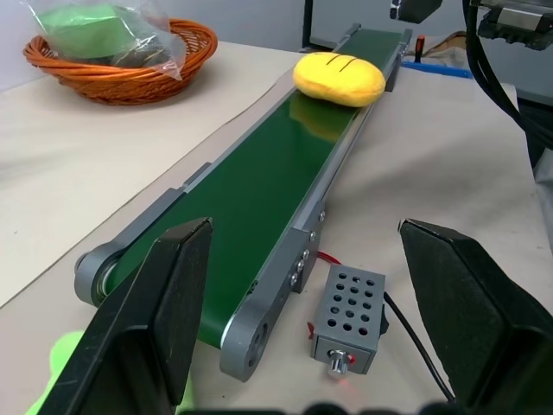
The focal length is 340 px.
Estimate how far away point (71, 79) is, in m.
0.433
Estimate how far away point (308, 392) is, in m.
0.205
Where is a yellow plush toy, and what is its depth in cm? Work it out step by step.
Position in the image: (339, 78)
Endpoints: (294, 67), (383, 89)
Apparent size = √((383 - 294)² + (89 - 67)²) = 92 px
Physical size ≈ 9.9 cm
Depth = focal length × physical size / apparent size = 340 × 9.9 / 92 = 36.6 cm
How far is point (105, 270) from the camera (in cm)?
19.1
